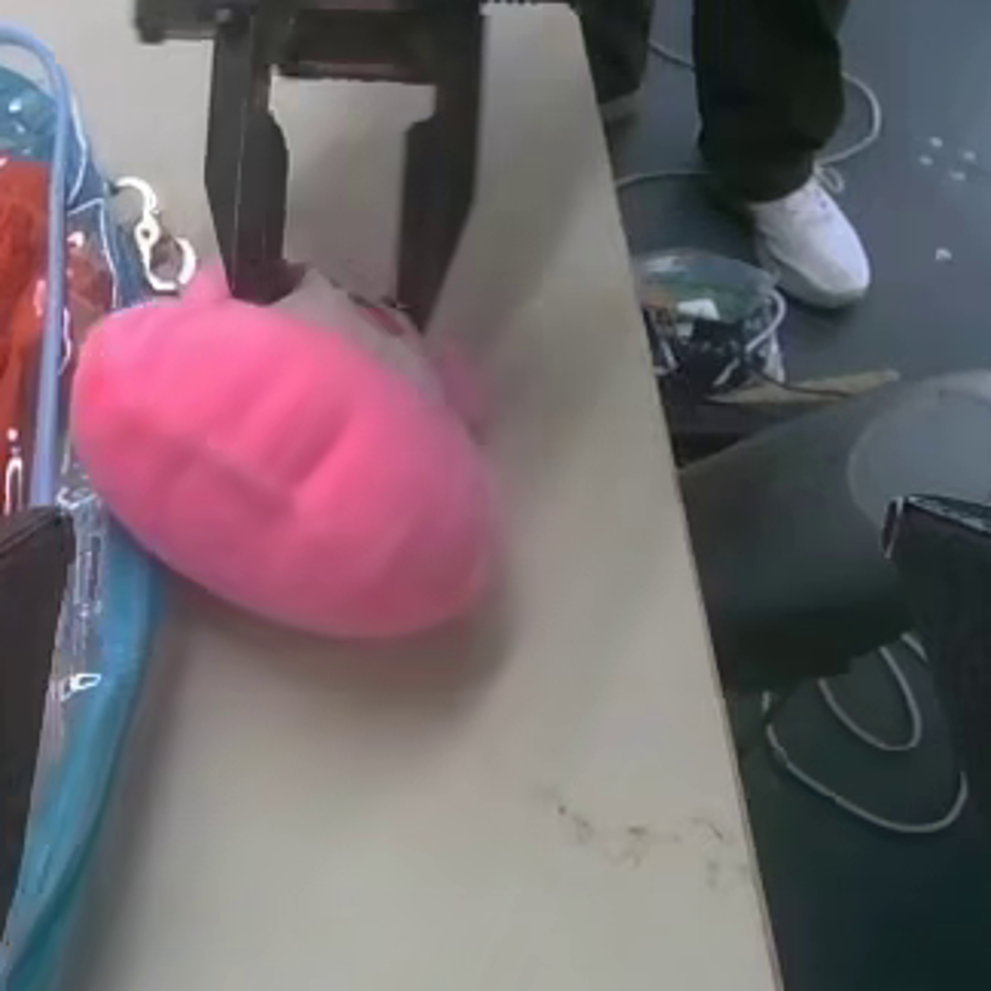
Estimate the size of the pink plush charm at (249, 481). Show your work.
Real size ≈ 6.6 cm
Endpoints: (135, 533), (449, 392)
Apparent size = √((449 − 135)² + (533 − 392)²) = 344 px
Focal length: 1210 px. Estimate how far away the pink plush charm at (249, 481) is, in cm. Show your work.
Depth = focal length × real size ÷ apparent size = 1210 × 6.6 ÷ 344 = 23.2 cm
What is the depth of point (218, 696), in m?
0.234
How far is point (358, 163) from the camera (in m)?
0.311
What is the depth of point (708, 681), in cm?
24.4
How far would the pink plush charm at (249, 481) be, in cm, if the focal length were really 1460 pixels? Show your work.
Depth = focal length × real size ÷ apparent size = 1460 × 6.6 ÷ 344 = 28.0 cm
